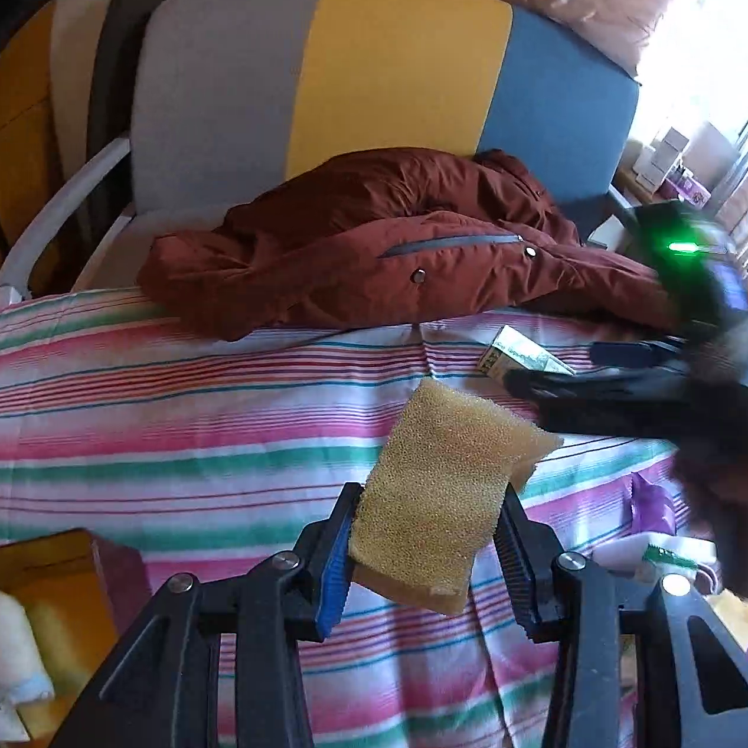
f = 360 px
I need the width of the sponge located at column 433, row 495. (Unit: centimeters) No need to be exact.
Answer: ~4 cm
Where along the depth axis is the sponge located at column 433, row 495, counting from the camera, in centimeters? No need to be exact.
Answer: ~10 cm
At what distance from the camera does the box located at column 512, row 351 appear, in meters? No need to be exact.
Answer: ~0.27 m
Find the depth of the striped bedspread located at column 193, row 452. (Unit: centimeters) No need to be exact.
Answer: ~19 cm
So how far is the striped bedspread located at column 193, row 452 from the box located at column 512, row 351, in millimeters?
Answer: ~232 mm
